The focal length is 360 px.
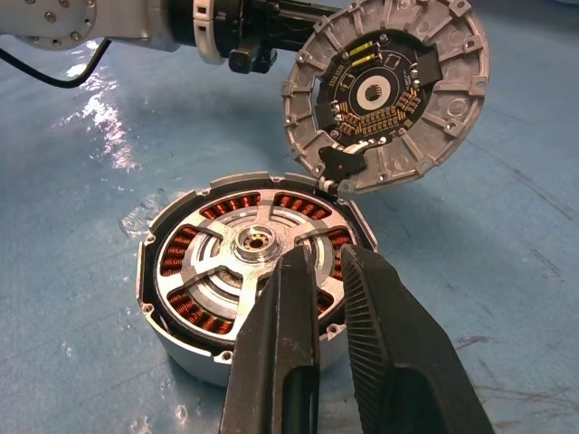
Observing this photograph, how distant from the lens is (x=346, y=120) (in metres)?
0.170

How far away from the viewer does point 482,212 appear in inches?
8.01

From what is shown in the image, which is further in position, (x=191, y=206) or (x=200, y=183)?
(x=200, y=183)

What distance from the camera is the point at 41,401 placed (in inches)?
5.36

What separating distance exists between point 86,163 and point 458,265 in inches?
9.46

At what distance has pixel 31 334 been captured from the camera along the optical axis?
155 mm

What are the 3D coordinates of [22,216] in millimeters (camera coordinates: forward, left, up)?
(208, 155, 2)

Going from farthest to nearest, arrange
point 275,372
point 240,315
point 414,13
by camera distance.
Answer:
point 414,13 > point 240,315 > point 275,372

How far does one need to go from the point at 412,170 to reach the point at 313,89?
0.066m

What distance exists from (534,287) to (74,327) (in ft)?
0.692

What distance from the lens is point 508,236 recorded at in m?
0.190

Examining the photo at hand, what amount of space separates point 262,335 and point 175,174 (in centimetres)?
18.5

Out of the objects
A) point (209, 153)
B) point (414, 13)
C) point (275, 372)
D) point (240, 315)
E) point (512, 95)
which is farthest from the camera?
point (512, 95)

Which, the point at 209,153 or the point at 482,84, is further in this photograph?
the point at 209,153

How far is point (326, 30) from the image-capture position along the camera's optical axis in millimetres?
173

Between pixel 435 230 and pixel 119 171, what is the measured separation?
199 mm

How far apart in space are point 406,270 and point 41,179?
0.765 ft

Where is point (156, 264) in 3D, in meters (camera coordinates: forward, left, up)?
(0.143, 0.052, -0.018)

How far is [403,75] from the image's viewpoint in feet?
0.512

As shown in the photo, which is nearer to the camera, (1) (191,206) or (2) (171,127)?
(1) (191,206)

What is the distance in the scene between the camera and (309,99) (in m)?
0.178

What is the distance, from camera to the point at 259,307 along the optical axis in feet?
0.256

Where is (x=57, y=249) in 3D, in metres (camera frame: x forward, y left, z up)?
(0.189, 0.122, -0.015)
